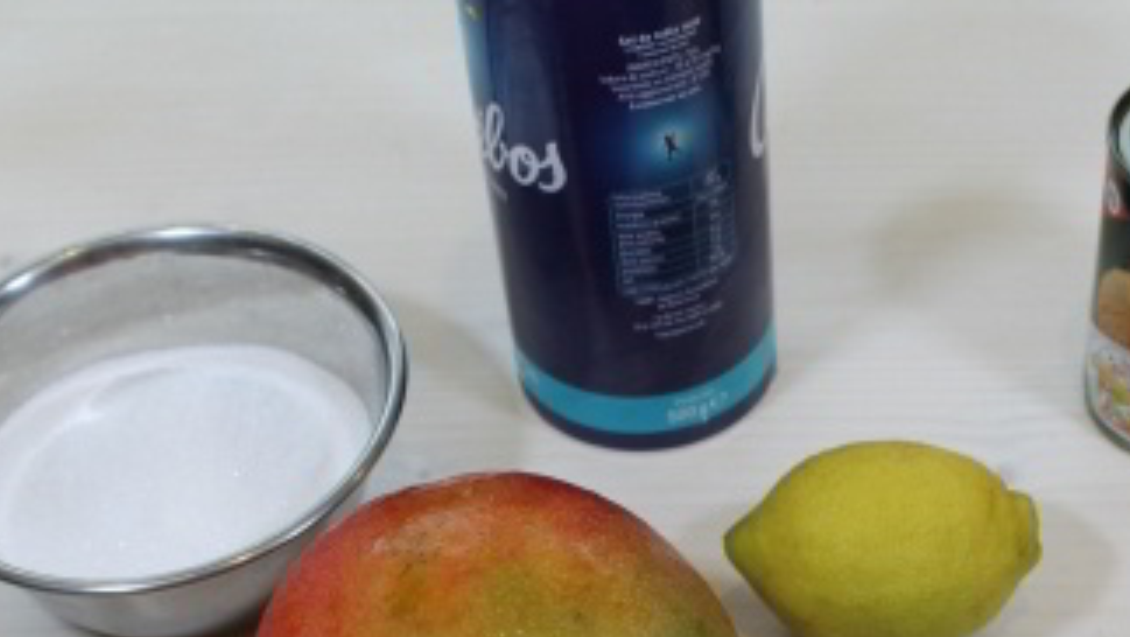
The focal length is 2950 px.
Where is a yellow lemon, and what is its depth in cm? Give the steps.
Location: (886, 547)
Edge pixels: (729, 558), (1040, 540)
Span in pixels = sqrt((1040 - 729)**2 + (558 - 540)**2) = 312 px
Real span ~ 6.8 cm
Depth = focal length * real span / span in pixels = 2950 * 6.8 / 312 = 64.3 cm
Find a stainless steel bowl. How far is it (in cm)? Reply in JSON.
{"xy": [127, 323], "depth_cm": 71.0}
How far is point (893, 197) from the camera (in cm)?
78.4
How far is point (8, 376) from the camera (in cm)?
69.2
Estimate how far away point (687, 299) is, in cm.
67.8
